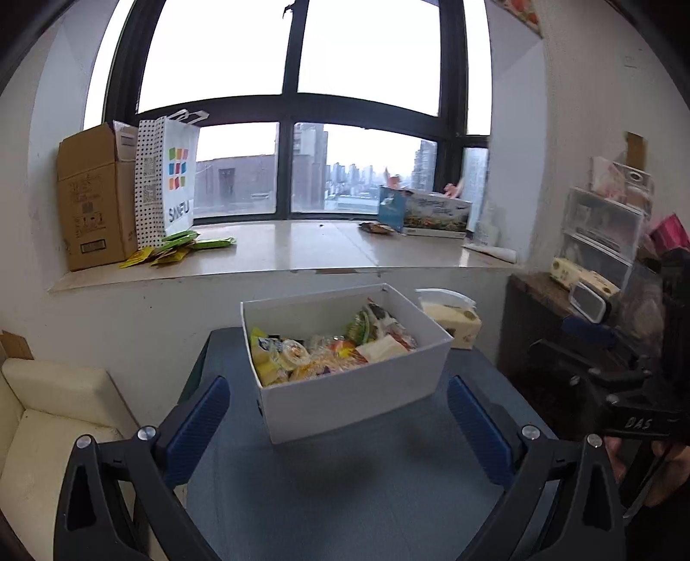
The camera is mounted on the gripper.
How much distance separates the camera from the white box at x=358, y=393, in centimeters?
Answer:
33
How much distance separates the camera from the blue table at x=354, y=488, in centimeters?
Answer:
27
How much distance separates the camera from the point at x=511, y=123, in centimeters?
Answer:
65
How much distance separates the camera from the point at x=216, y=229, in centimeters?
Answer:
85
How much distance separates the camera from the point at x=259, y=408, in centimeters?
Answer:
37
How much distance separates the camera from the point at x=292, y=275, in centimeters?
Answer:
55
